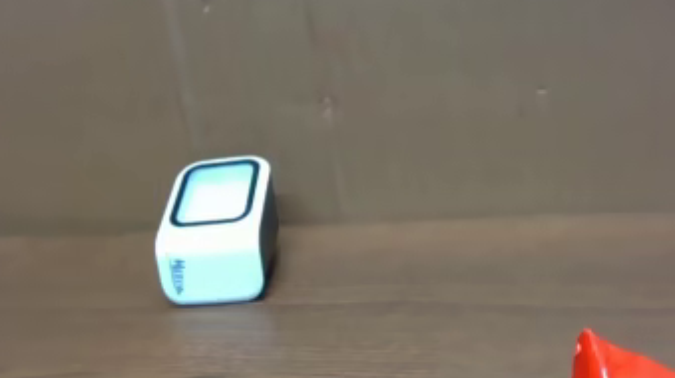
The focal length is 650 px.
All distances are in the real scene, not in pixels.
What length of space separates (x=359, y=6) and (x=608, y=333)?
0.341 meters

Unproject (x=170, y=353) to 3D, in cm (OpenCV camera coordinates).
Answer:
(-12.6, 12.4, 47.2)

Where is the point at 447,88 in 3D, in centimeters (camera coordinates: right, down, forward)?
(9.7, -8.9, 59.5)

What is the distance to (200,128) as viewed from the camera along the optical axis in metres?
0.665

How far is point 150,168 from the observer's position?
27.32 inches

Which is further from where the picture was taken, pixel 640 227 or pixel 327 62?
pixel 327 62

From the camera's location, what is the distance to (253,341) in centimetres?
47.2

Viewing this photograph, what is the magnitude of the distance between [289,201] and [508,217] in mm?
218

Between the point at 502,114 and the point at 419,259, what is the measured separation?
15.1 centimetres

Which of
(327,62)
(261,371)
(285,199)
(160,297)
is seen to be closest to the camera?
(261,371)

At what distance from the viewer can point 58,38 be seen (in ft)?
2.186

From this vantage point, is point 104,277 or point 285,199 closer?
point 104,277

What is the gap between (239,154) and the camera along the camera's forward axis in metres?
0.663

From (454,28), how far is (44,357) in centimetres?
43.6

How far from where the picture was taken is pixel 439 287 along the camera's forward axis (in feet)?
1.675

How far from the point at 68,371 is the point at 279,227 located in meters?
0.267

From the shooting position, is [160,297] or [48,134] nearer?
[160,297]

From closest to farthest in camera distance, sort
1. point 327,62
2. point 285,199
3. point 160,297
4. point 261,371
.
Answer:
point 261,371, point 160,297, point 327,62, point 285,199

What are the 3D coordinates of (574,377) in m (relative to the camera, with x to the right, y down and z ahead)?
(0.081, 0.065, 0.219)

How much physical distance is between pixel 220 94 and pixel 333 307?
10.23 inches

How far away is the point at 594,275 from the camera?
49.7cm

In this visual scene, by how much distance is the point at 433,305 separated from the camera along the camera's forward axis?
1.594 ft

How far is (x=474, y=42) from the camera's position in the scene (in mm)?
576
